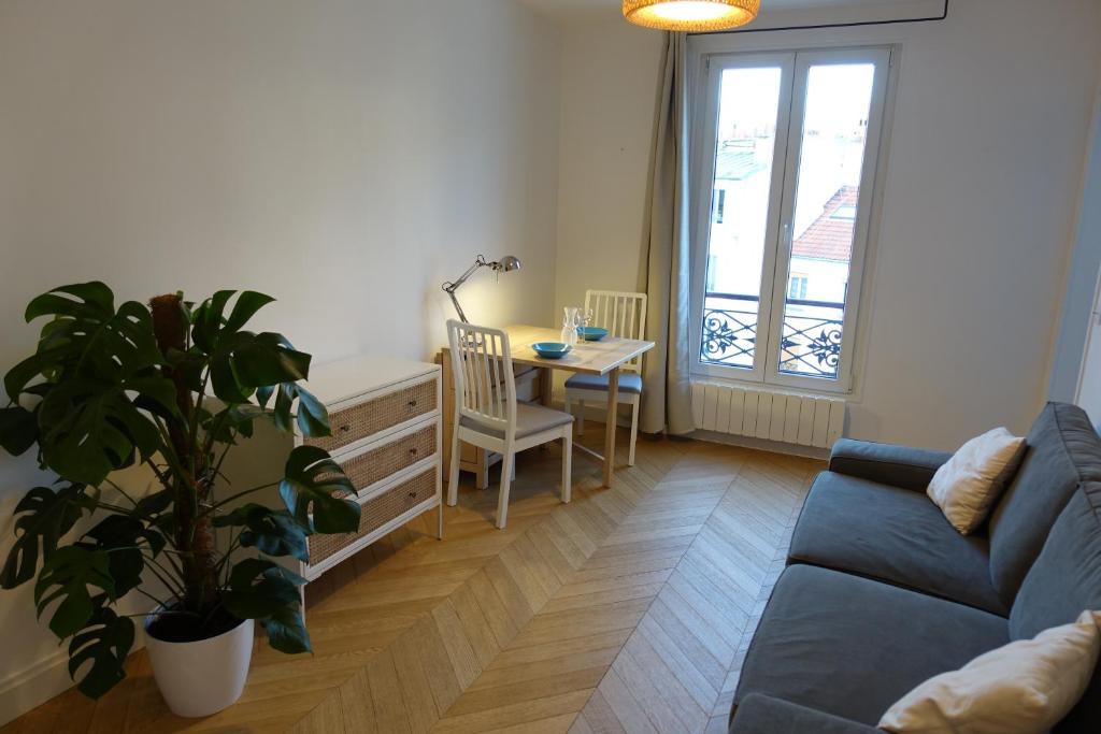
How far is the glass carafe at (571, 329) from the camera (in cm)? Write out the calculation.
Endpoints: (572, 307), (568, 346)
Actual span ≈ 20.5 cm
Span in the image = √((572 - 568)² + (346 - 307)²) = 39 px
Focal length ≈ 710 px
Distance from the camera = focal length × actual span / span in the image = 710 × 20.5 / 39 = 373.2 cm
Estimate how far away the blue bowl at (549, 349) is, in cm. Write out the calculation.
Endpoints: (532, 347), (570, 350)
Actual span ≈ 18.8 cm
Span in the image = √((570 - 532)² + (350 - 347)²) = 38 px
Distance from the camera = focal length × actual span / span in the image = 710 × 18.8 / 38 = 351.3 cm
